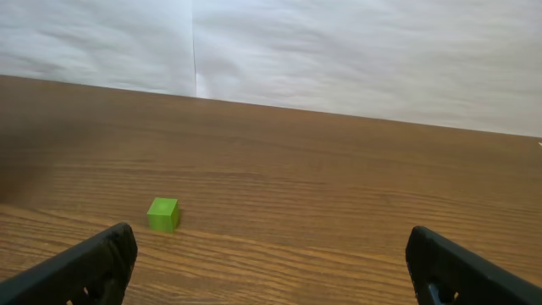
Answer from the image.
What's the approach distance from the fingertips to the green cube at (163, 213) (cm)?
16.4cm
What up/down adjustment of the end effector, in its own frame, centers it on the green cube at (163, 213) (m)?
0.128m down
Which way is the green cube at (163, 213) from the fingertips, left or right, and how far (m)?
0.122m left
